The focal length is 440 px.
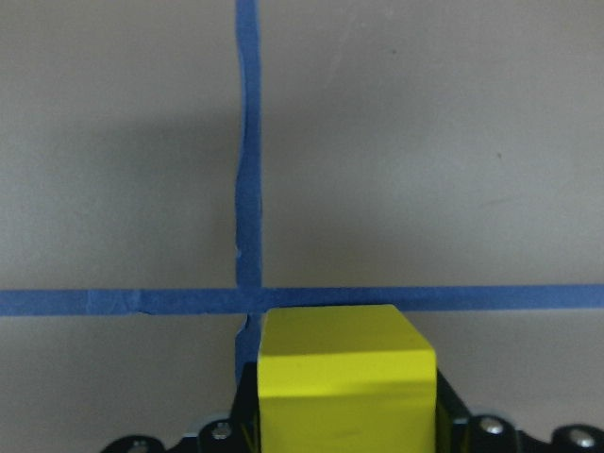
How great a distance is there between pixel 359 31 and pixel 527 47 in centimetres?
7.2

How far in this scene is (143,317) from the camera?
177mm

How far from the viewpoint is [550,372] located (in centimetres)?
18.8

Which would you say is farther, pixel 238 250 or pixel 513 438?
pixel 238 250

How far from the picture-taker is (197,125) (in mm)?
177

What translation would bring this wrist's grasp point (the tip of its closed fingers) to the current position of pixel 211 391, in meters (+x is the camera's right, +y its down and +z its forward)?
(-0.051, 0.010, 0.020)

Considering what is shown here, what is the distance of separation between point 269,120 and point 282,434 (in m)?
0.116

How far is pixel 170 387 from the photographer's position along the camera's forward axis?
0.588 feet

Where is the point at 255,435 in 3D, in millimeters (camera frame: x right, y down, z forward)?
(-14, 59, 123)

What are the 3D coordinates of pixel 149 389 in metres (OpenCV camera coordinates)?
(-0.064, 0.067, 0.179)

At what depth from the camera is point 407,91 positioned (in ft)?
0.596

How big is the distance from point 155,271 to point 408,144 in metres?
0.116

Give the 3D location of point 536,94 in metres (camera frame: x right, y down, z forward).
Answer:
(0.098, -0.056, 0.185)

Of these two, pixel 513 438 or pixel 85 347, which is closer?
pixel 513 438

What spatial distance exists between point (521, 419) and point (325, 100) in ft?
0.526

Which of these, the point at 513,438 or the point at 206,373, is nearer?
the point at 513,438

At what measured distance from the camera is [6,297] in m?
0.174

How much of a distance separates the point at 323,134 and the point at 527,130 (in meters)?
0.087

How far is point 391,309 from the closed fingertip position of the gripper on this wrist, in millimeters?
34

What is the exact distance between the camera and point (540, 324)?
187 mm

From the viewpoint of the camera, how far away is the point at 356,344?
5.21 inches

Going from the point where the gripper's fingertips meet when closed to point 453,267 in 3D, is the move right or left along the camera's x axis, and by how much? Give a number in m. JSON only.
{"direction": "right", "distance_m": 0.050}

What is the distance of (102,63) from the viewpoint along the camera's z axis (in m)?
0.174

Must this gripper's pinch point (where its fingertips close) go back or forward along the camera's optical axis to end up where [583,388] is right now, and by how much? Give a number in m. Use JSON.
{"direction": "forward", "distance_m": 0.029}
